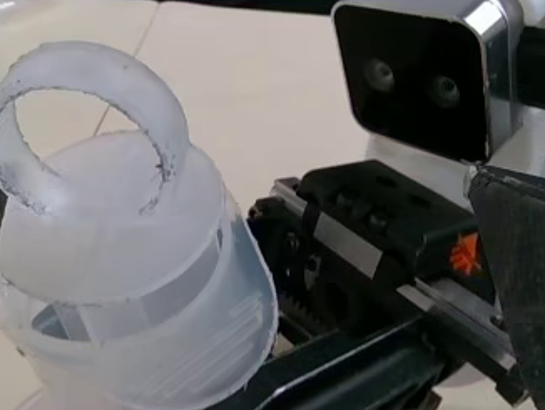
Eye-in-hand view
The distance from the camera to point (522, 131) is 156 millimetres.
The camera depth at point (420, 171) is 173 millimetres.
Of point (371, 42) and point (47, 357), the one with the larger depth is point (371, 42).
Taking depth into account, point (47, 357) and point (522, 131) are 113 millimetres apart.
Of point (530, 193) and point (361, 109), the more remote from the camera is point (361, 109).
From where the picture was taken, point (178, 389) is about 111 millimetres away.
